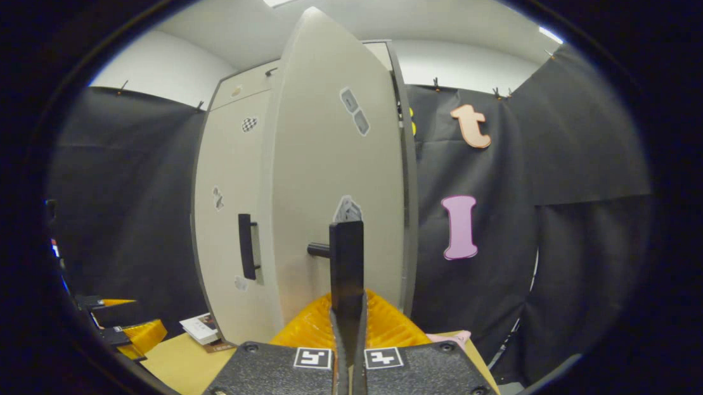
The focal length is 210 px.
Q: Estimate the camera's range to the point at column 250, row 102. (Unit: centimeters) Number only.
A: 41.6
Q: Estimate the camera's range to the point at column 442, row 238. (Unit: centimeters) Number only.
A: 82.5
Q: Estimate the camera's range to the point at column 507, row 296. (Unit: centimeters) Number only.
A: 69.8
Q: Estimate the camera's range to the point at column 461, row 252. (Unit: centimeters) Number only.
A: 78.1
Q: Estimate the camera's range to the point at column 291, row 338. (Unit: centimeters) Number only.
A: 7.4
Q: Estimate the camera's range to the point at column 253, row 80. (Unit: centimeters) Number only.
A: 43.3
